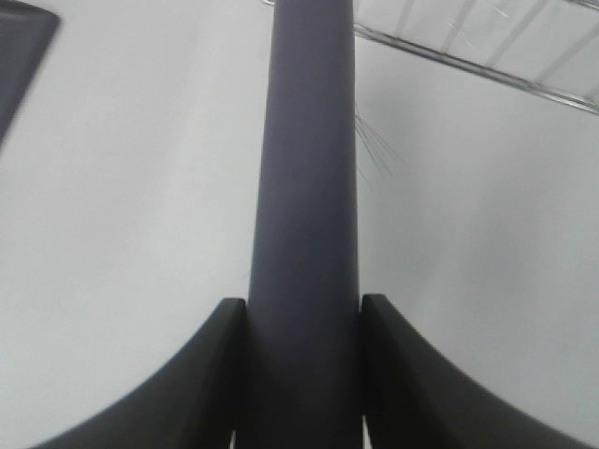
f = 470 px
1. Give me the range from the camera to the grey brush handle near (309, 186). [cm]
11.4
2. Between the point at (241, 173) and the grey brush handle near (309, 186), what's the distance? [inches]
10.2
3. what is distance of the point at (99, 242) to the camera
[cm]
36.8
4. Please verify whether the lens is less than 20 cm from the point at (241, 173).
no
